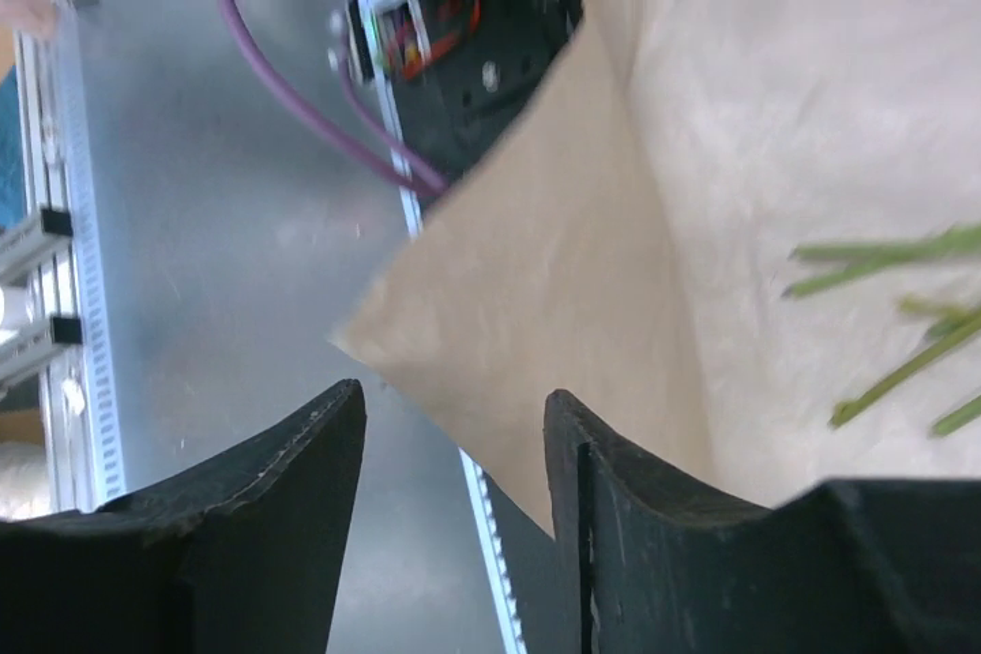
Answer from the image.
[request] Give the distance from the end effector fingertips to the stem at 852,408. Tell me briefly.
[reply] 19.3 centimeters in a straight line.
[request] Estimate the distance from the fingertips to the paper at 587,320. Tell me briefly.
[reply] About 14.7 centimeters from the paper at 587,320.
